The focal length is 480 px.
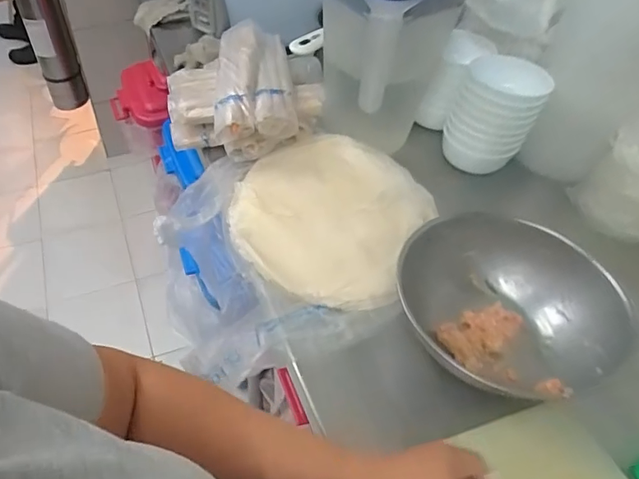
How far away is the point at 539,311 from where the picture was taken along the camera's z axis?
0.589 metres

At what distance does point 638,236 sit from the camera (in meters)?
0.709

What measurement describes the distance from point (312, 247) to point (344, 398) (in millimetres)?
182

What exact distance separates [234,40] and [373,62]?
0.276 metres

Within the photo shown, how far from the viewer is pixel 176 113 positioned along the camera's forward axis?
72.3 cm

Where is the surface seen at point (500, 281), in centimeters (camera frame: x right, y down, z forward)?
(21.0, 4.9, 64.2)

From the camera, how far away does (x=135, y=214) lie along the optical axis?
6.257 feet

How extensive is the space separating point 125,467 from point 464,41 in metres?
0.794

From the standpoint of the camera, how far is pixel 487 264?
0.643 m

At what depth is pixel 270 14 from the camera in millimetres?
1026

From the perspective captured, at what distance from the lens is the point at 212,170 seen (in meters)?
0.734

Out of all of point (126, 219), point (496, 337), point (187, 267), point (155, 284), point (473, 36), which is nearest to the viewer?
point (496, 337)

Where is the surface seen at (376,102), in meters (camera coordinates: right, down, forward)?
(0.070, -0.183, 0.660)

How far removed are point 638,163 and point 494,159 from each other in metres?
0.172

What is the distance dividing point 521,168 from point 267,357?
498 millimetres

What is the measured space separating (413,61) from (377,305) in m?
0.313

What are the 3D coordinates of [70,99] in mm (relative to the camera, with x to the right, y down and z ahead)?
(-1022, -576, 1815)

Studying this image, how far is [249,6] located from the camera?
99.2cm

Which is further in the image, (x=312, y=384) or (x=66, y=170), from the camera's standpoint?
(x=66, y=170)

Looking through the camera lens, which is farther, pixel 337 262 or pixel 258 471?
pixel 337 262

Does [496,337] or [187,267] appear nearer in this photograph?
[496,337]

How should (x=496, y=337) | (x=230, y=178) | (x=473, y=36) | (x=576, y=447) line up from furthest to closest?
(x=473, y=36), (x=230, y=178), (x=496, y=337), (x=576, y=447)

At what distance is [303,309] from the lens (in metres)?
0.583
